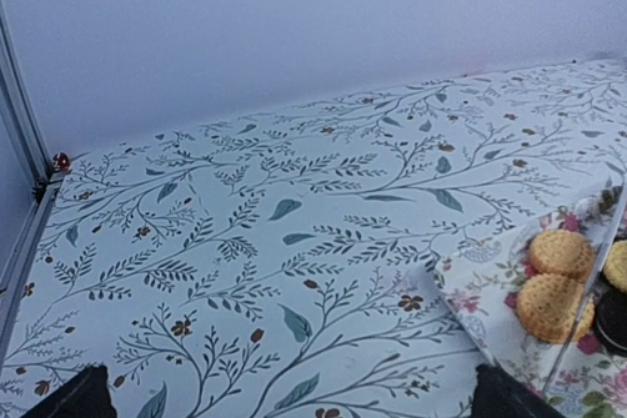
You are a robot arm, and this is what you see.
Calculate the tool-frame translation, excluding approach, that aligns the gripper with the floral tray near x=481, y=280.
11.8 cm right, 7.3 cm down
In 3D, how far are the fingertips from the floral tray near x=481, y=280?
roughly 19.0 cm
